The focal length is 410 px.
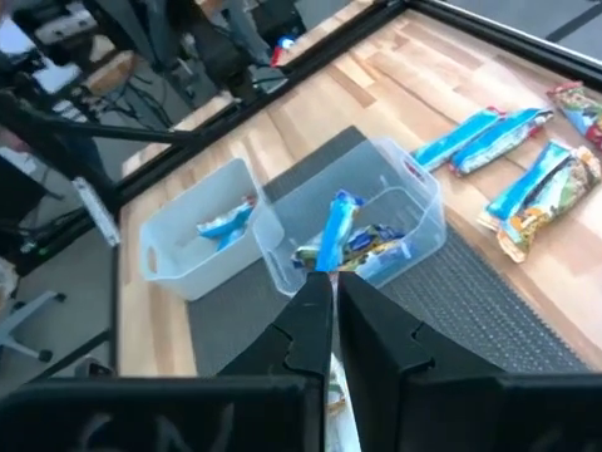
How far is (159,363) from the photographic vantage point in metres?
0.554

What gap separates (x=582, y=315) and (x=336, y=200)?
271 mm

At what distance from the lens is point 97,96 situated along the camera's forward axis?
1761 millimetres

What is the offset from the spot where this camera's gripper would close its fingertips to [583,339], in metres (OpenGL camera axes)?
(0.227, -0.077, -0.231)

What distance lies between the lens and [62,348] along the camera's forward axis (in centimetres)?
212.7

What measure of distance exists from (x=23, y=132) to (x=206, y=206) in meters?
0.375

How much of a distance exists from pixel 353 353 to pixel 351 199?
411mm

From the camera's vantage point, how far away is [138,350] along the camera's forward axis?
589mm

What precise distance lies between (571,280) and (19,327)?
2.907 m

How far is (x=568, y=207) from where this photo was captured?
0.403 m

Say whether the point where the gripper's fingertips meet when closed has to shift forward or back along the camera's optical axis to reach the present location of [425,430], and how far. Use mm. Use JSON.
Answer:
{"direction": "back", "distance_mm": 55}

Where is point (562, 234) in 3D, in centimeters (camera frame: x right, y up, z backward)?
(25.9, -0.8, -40.1)

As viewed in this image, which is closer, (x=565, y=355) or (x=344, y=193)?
(x=565, y=355)

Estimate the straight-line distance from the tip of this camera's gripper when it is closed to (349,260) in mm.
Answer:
366

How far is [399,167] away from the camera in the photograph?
1.639ft

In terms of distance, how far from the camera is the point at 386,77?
699mm

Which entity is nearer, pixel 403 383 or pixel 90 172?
pixel 403 383

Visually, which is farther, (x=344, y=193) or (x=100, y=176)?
(x=100, y=176)

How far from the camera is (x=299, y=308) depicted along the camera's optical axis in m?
0.082

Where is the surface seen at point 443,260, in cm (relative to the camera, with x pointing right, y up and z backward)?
(15.5, -3.7, -44.5)

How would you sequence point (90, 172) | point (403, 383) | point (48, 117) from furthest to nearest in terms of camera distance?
point (90, 172) → point (48, 117) → point (403, 383)

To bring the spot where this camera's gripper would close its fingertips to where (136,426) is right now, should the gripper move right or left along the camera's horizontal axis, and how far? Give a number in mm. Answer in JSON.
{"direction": "left", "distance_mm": 25}

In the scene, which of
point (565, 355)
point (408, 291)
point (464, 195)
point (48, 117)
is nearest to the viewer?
point (565, 355)

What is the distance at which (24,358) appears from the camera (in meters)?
2.244

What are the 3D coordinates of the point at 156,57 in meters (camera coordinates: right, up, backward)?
(-0.107, 0.124, -0.299)

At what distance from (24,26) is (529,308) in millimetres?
480

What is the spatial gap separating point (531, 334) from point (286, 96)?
628 millimetres
